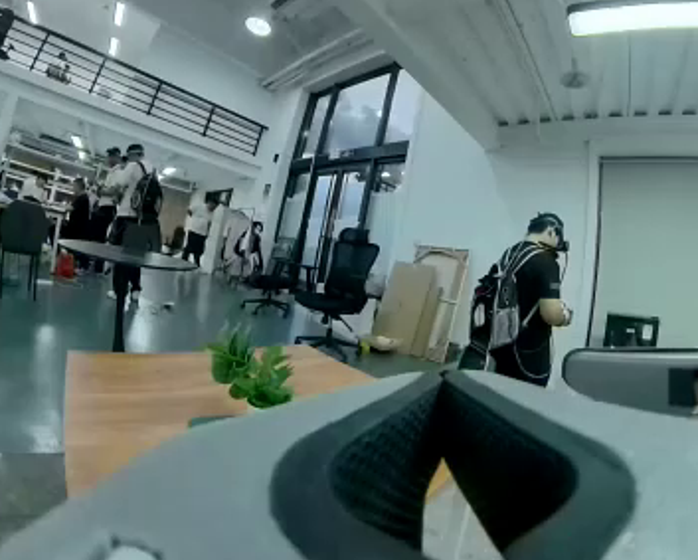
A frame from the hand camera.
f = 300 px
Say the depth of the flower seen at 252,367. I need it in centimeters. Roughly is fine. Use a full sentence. Seen from the camera, the flower seen at 252,367 lies at a depth of 76 cm.
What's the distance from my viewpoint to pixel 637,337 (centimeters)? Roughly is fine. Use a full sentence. Along the camera's viewing axis, pixel 637,337 is 146 cm out.
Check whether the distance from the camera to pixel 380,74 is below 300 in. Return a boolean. True
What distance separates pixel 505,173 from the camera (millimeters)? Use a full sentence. In camera coordinates, pixel 505,173 has a depth of 2735 mm.
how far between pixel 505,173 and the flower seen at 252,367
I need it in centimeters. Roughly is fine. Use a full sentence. A string stretched from pixel 505,173 to the flower seen at 252,367 would measure 303 cm.
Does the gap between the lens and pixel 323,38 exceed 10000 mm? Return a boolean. False
